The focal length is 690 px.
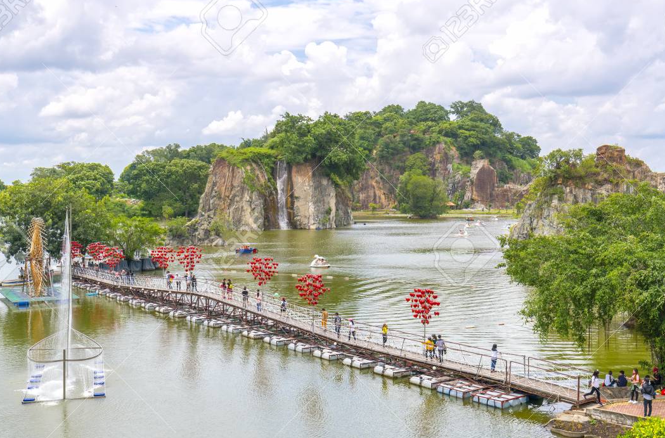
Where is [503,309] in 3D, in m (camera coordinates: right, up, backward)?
(12.03, -6.36, -48.14)

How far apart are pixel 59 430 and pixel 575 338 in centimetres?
2280

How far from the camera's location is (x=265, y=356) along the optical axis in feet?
121

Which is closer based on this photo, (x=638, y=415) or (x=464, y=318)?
(x=638, y=415)

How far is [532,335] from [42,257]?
38.7 metres

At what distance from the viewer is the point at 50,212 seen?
64.4m

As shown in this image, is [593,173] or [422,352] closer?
[422,352]

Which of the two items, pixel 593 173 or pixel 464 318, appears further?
pixel 593 173

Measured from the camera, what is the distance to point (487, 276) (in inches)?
2542

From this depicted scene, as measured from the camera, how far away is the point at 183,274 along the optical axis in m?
69.4

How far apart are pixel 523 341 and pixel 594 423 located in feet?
47.5

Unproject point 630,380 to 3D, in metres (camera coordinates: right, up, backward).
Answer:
(12.31, -6.68, -28.07)

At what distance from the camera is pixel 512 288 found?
5750cm

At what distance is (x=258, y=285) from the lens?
57.7 metres

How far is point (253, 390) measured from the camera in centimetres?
3027

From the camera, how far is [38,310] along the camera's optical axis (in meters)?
51.2

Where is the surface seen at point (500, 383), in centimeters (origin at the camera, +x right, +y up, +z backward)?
(707, -691, -2868)

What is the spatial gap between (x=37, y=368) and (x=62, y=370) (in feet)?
4.52

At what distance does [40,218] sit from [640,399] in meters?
53.3

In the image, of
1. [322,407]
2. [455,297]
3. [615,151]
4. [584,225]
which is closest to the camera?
[322,407]

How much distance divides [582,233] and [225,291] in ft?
85.3

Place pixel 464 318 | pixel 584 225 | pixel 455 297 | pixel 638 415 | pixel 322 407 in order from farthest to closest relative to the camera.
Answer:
pixel 455 297, pixel 464 318, pixel 584 225, pixel 322 407, pixel 638 415

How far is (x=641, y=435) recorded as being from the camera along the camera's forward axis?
22.0 meters
